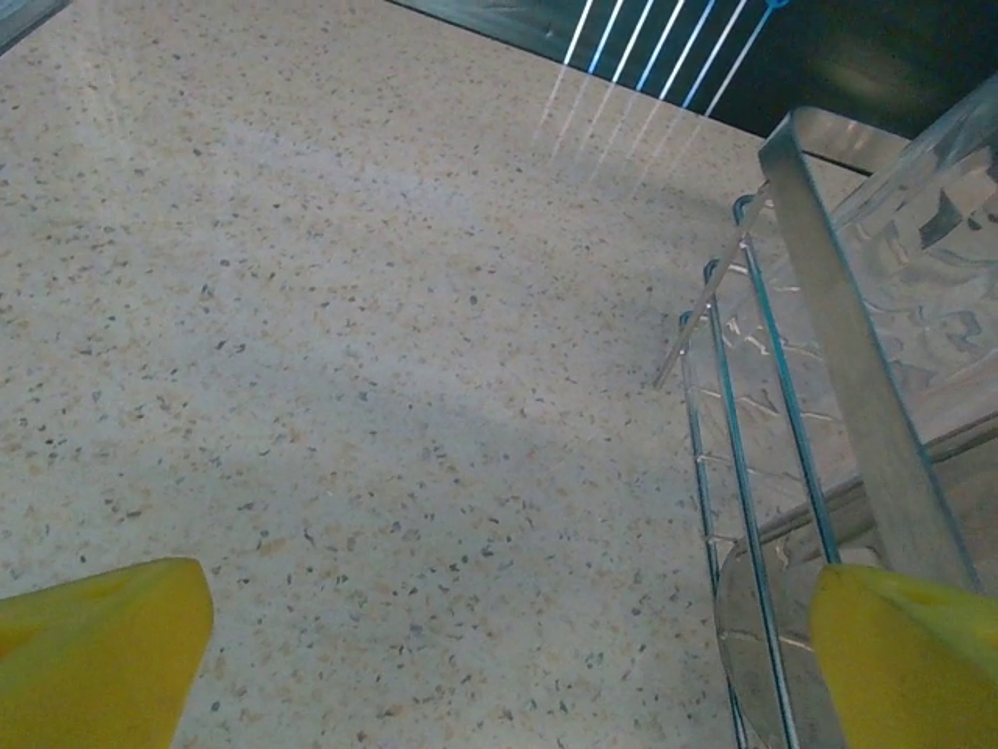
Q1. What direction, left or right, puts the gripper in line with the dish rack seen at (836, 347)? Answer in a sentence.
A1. The lateral correction needed for the dish rack seen at (836, 347) is to the right.

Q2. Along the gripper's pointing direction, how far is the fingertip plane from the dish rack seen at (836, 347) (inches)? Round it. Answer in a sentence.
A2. The axial distance from the jaws to the dish rack seen at (836, 347) is 3in.

